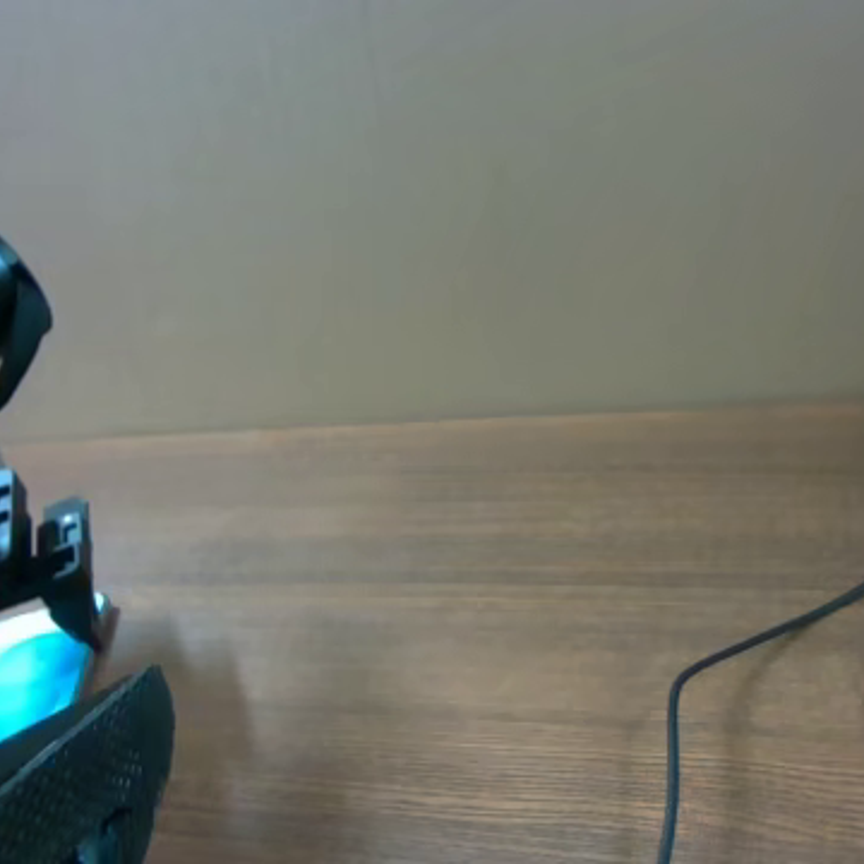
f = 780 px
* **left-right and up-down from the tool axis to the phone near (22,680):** 27.3 cm left, 21.3 cm down
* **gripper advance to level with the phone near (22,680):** 23.6 cm
